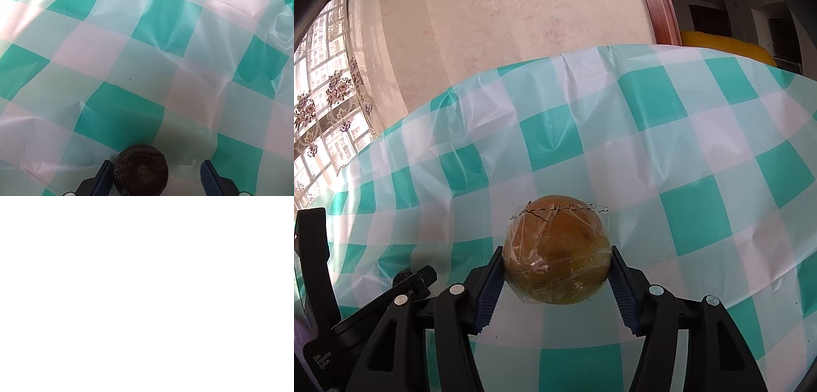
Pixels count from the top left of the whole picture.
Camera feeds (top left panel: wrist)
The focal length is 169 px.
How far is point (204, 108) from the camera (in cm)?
15.7
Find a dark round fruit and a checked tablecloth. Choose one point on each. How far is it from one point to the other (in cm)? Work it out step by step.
Dark round fruit: pixel (141, 177), depth: about 9.8 cm
Checked tablecloth: pixel (131, 64), depth: about 14.8 cm
Offset in the image plane: about 8.7 cm
Depth offset = 14.8 - 9.8 = 5.0 cm
Straight-line distance = sqrt(offset in the image plane^2 + depth offset^2) = sqrt(8.7^2 + 5.0^2) = 10.0 cm
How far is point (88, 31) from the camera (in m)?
0.142
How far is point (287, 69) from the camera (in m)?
0.140
